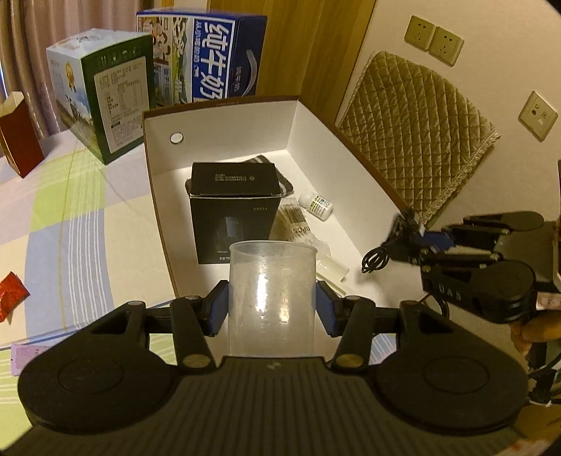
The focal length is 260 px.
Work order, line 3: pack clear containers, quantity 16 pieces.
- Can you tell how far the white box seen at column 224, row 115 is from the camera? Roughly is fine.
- 35cm
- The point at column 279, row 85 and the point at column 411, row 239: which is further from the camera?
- the point at column 279, row 85
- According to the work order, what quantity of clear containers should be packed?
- The work order calls for 16 pieces.
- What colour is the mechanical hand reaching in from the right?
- Black.
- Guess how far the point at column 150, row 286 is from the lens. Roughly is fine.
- 28cm
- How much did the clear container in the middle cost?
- The photo can't tell us that.
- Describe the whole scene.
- A large open box with a pale interior holds a black block and several smaller items, with a clear container in front of it. A mechanical hand reaches in from the right, and a dark gripper sits at the bottom of the view. More boxes and small items stand to the left and at the back, on and around a light surface.
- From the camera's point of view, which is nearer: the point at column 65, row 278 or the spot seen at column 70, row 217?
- the point at column 65, row 278
